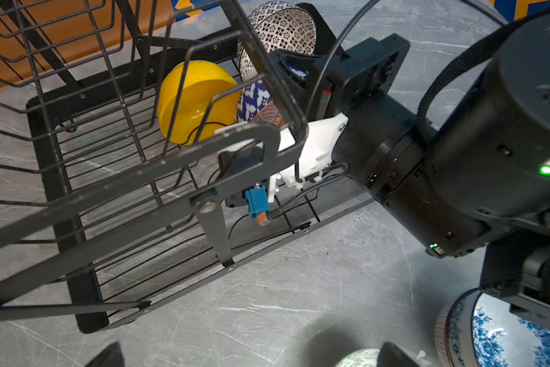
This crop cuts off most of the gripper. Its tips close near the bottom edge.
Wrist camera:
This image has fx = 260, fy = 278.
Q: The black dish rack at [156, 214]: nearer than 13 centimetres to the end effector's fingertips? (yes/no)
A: yes
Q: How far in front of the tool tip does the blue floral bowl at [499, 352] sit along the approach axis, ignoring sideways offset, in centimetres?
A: 13.1 centimetres
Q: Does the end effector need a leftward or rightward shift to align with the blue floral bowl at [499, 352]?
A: right
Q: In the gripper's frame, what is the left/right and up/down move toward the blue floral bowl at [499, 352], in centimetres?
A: right: 28.2 centimetres; down: 18.0 centimetres
